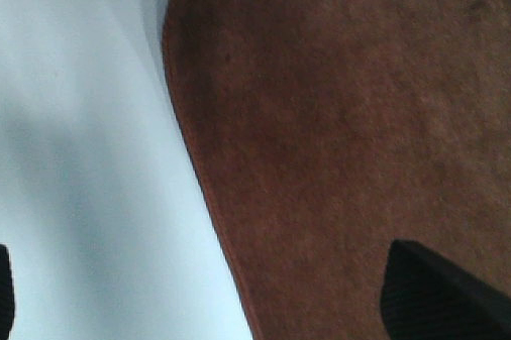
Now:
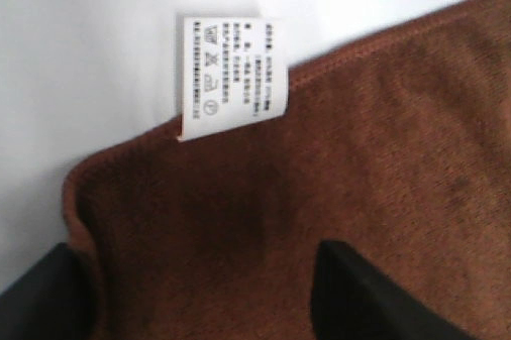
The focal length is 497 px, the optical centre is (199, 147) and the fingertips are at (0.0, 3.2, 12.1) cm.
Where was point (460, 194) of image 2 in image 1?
[477, 12]
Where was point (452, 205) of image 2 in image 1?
[470, 20]
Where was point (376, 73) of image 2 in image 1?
out of view
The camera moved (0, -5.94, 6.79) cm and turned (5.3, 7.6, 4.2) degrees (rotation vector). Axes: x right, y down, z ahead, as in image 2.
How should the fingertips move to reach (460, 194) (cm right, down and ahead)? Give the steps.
In image 1: (477, 12)
Lens distortion: small
Without the rotation = (477, 12) rotated by (-5.3, -7.6, -4.2) degrees = (383, 51)
Shift in y = 51 - 194 = -143 px
Pixels from centre = 51 - 147 = -96 px
Depth = (focal length * move down - pixels from centre * move ahead) / shift = (497 * (-5.94) - (-96) * 6.79) / (-143) = (-2952.18 - (-651.84)) / (-143) = -2300.34 / (-143) = 16.1 cm
Right of the camera = (x - centre x) * depth / focal length = (460 - 199) * 16.1 / 497 = 8.5 cm
Down from the camera = (y - centre y) * depth / focal length = (194 - 147) * 16.1 / 497 = 1.5 cm
From the fingertips = (right, down, depth) - fingertips = (8.5, 1.5, 16.1) - (0.0, 3.2, 12.1) = (8.5, -1.7, 4.0) cm
Would the fingertips close on that exact spot? no
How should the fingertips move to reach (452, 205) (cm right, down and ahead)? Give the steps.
In image 1: (470, 20)
Lens distortion: small
Without the rotation = (470, 20) rotated by (-5.3, -7.6, -4.2) degrees = (378, 58)
Shift in y = 58 - 205 = -147 px
Pixels from centre = 58 - 147 = -89 px
Depth = (focal length * move down - pixels from centre * move ahead) / shift = (497 * (-5.94) - (-89) * 6.79) / (-147) = (-2952.18 - (-604.31)) / (-147) = -2347.87 / (-147) = 16.0 cm
Right of the camera = (x - centre x) * depth / focal length = (452 - 199) * 16.0 / 497 = 8.1 cm
Down from the camera = (y - centre y) * depth / focal length = (205 - 147) * 16.0 / 497 = 1.9 cm
From the fingertips = (right, down, depth) - fingertips = (8.1, 1.9, 16.0) - (0.0, 3.2, 12.1) = (8.1, -1.3, 3.9) cm
Would the fingertips close on that exact spot? no
